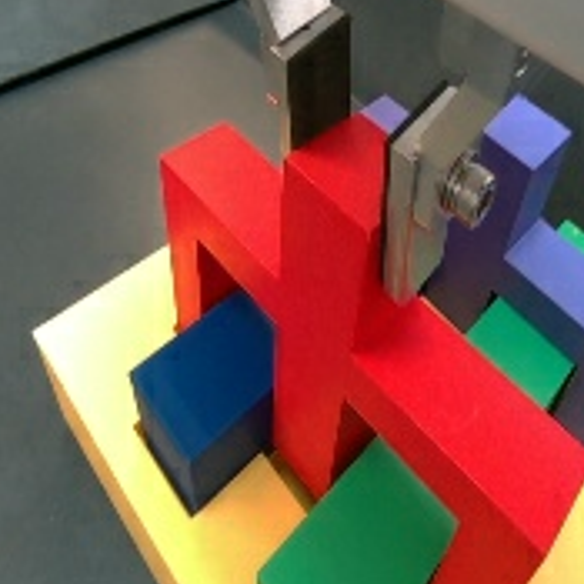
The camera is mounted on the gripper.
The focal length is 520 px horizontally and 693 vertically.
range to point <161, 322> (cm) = 23.9
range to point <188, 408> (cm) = 18.3
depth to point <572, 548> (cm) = 18.9
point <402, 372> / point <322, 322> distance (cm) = 2.5
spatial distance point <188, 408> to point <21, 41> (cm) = 34.1
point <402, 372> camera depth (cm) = 14.2
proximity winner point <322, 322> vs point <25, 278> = point <322, 322>
